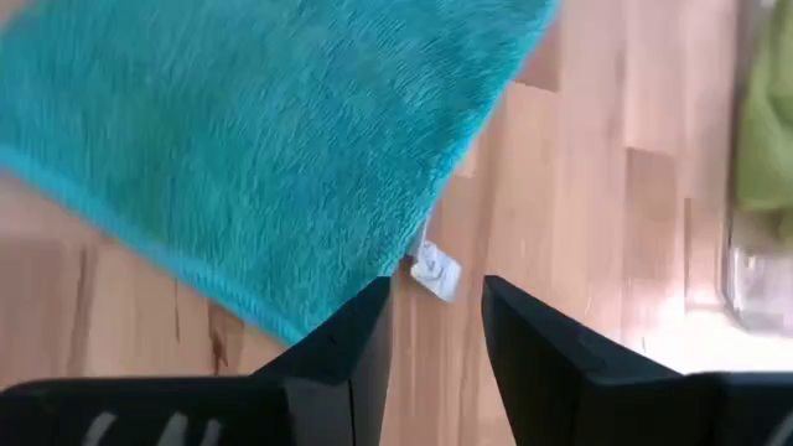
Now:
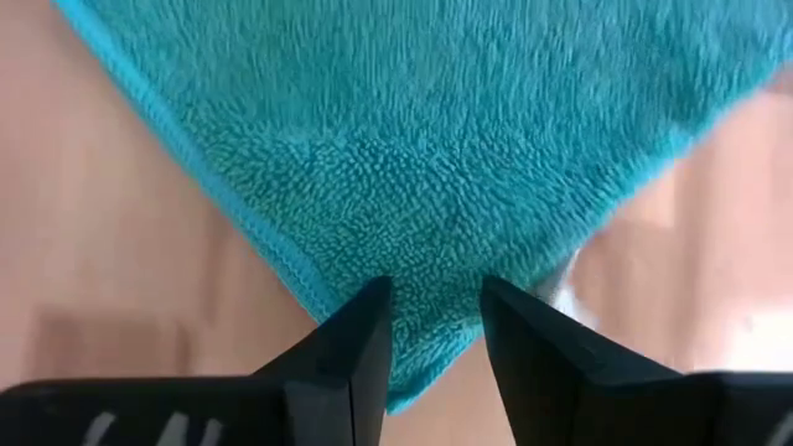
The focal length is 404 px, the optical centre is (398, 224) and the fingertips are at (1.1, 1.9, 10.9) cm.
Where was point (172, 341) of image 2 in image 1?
[74, 259]
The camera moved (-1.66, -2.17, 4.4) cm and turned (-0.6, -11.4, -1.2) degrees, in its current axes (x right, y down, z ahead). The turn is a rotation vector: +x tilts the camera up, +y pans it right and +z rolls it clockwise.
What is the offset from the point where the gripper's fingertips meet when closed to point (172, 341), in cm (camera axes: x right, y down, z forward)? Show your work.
In image 1: (74, 259)
Lens distortion: small
Corrected for the turn = (74, 259) rotated by (0.6, 11.4, 1.2) degrees = (189, 246)
Shift in y = 246 − 341 = -95 px
Pixels from centre = 246 − 224 = 22 px
Depth = (focal length × move down − pixels from centre × move ahead) ÷ shift = (404 × (-2.17) − 22 × 4.4) ÷ (-95) = (-876.68 − 96.8) ÷ (-95) = -973.48 ÷ (-95) = 10.2 cm
Right of the camera = (x − centre x) × depth ÷ focal length = (172 − 398) × 10.2 ÷ 404 = -5.7 cm
Down from the camera = (y − centre y) × depth ÷ focal length = (341 − 224) × 10.2 ÷ 404 = 3.0 cm
From the fingertips = (right, down, depth) − fingertips = (-5.7, 3.0, 10.2) − (1.1, 1.9, 10.9) = (-6.8, 1.1, -0.7) cm
Would the fingertips close on that exact spot? no
